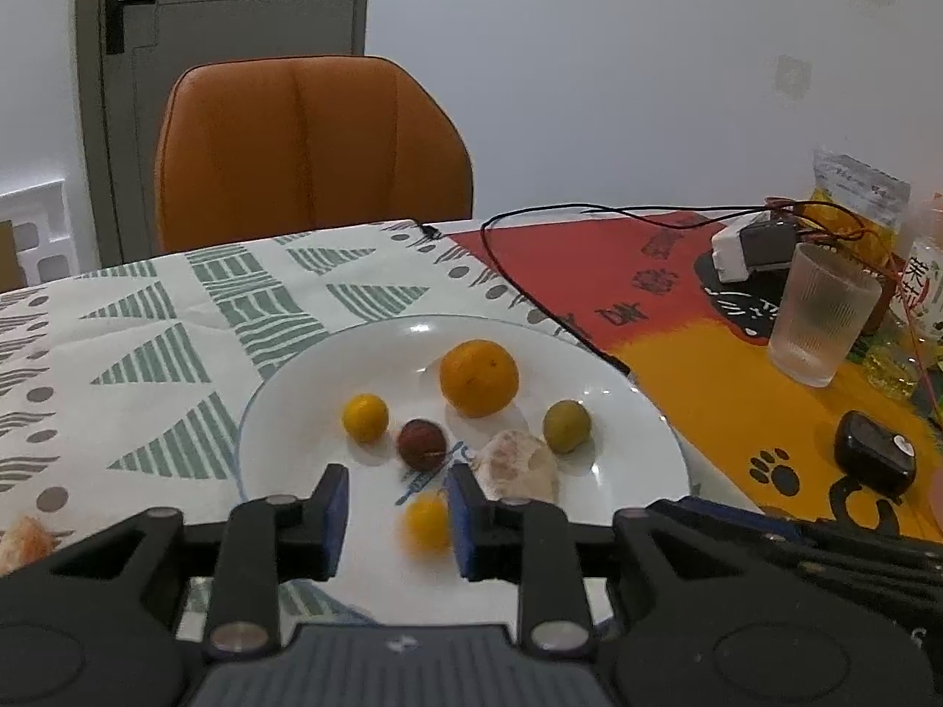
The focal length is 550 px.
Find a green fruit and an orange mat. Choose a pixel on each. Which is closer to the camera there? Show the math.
Green fruit: at (566, 424), depth ≈ 26.8 cm
Orange mat: at (721, 401), depth ≈ 34.0 cm
Depths: 26.8 < 34.0
Closer: green fruit
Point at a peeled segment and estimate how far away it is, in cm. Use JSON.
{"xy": [18, 543], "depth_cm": 18.3}
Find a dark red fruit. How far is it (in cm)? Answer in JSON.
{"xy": [421, 443], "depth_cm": 25.6}
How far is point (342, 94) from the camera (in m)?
0.74
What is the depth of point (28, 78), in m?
1.11
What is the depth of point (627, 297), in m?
0.46
